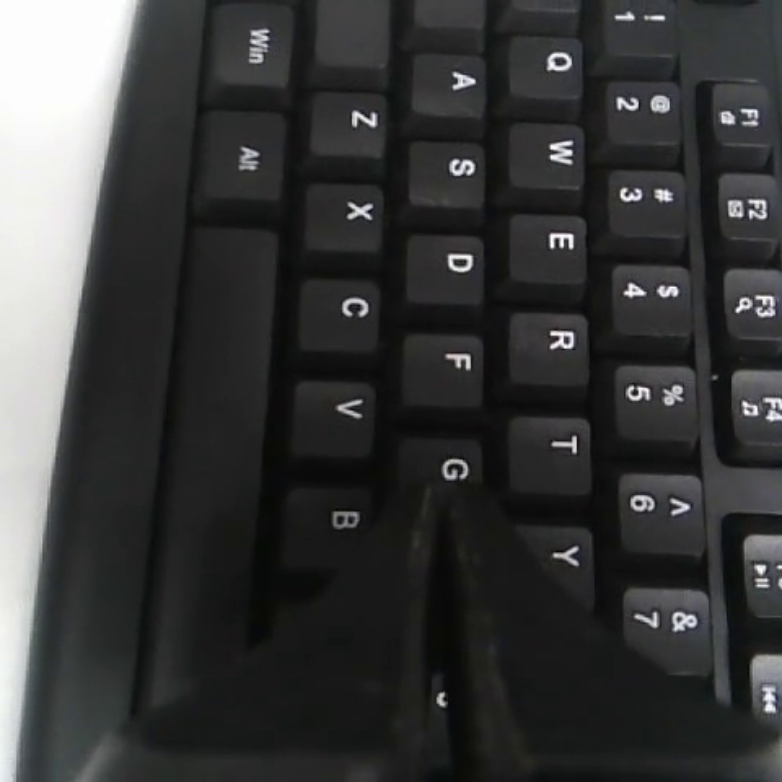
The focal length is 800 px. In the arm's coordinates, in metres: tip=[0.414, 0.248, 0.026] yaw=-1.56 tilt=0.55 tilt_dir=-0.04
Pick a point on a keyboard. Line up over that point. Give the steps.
Keyboard: at (505, 245)
Going straight down, the gripper lands at: (434, 576)
Error right in the image ≈ 0.013 m
Error up in the image ≈ 0.060 m
Image right, in the arm's axes = (cos(yaw), sin(yaw)) = (cos(-1.56), sin(-1.56)) = (0.011, -1.000)
Image up, in the arm's axes = (-sin(yaw), cos(yaw)) = (1.000, 0.011)
Move = error right × image right + error up × image up = 0.013 × (0.011, -1.000) + 0.060 × (1.000, 0.011) = (0.060, -0.012) m
Target = tip + move = (0.414, 0.248) + (0.060, -0.012) = (0.474, 0.236) m
Distance to move = √(0.060² + (-0.012)²) = 0.061 m
Already lined up (within 0.02 m)? 0.061 ≥ 0.02, so no
